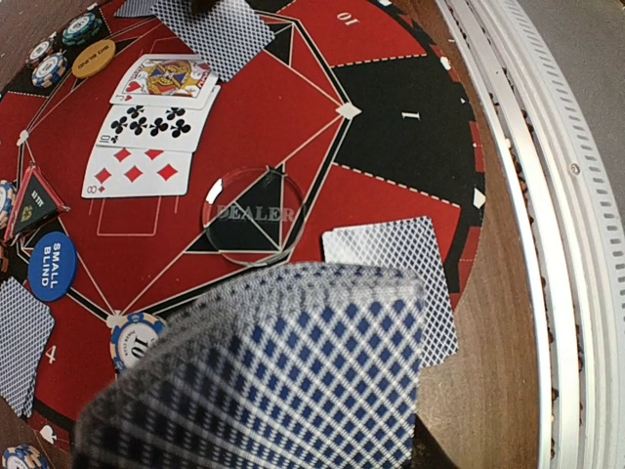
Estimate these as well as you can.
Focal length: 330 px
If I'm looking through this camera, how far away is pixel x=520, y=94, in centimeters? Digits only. 23.7
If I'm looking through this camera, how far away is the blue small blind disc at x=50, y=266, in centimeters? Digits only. 17.1
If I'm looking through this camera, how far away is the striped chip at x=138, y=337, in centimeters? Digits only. 15.6
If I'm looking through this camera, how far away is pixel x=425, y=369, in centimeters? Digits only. 17.5
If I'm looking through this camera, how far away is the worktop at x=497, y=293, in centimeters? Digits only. 18.9
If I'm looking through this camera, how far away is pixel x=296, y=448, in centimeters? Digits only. 5.4
